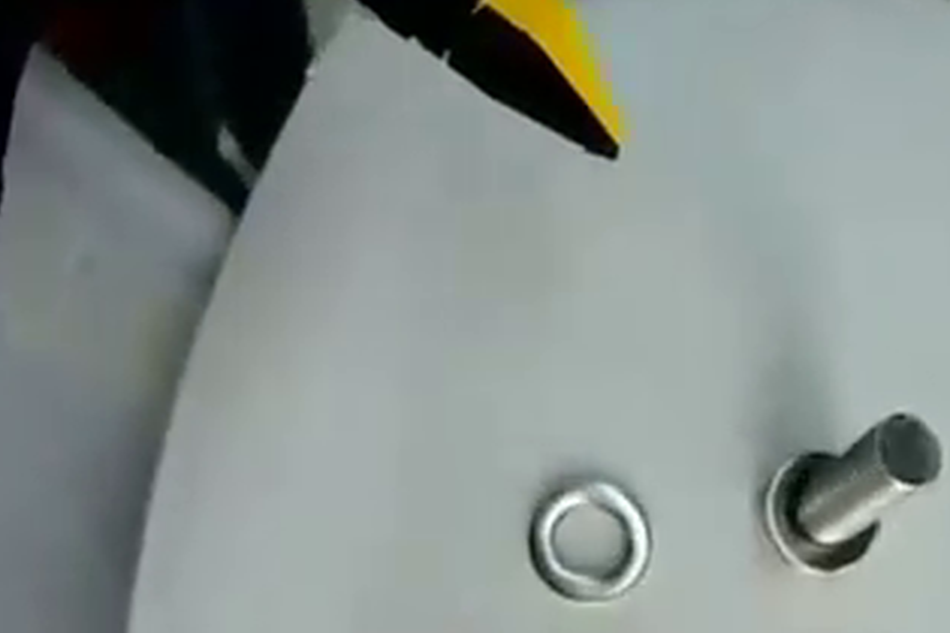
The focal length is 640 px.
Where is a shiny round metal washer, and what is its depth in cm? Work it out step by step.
Position in the image: (577, 583)
Endpoints: (531, 557), (645, 528)
Apparent size = √((645 - 531)² + (557 - 528)²) = 118 px
Real size ≈ 3.5 cm
Depth = focal length · real size / apparent size = 640 · 3.5 / 118 = 19.0 cm
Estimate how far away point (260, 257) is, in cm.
23.2
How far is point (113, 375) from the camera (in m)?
0.198
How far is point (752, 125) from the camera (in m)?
0.258
